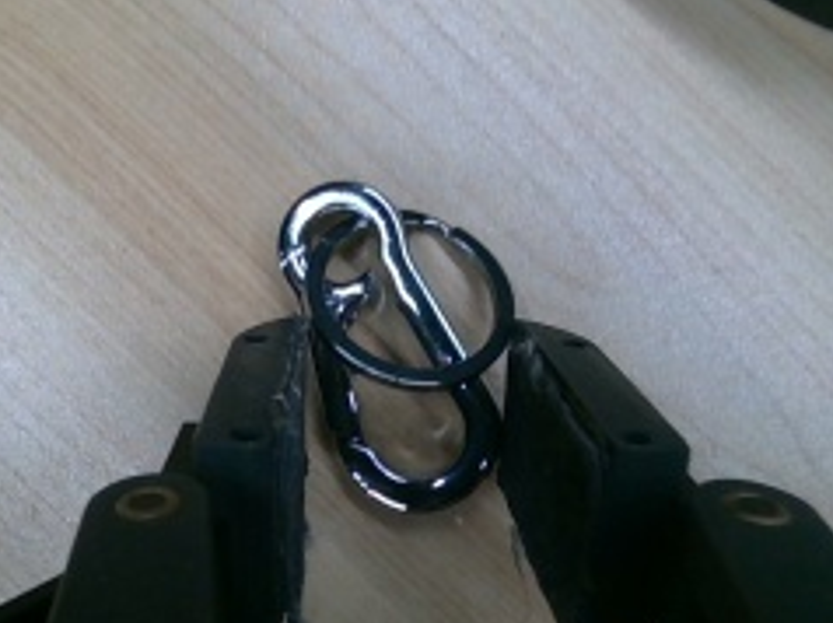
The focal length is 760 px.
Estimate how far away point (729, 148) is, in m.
0.117
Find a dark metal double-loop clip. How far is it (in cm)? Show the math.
Pixel: (344, 208)
Edges: (369, 186), (461, 498)
Size in the image = √((461 − 369)² + (498 − 186)²) = 325 px
True size ≈ 4.8 cm
Distance from the camera = focal length × true size / size in the image = 760 × 4.8 / 325 = 11.2 cm
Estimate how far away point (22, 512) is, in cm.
11.2
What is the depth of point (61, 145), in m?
0.115
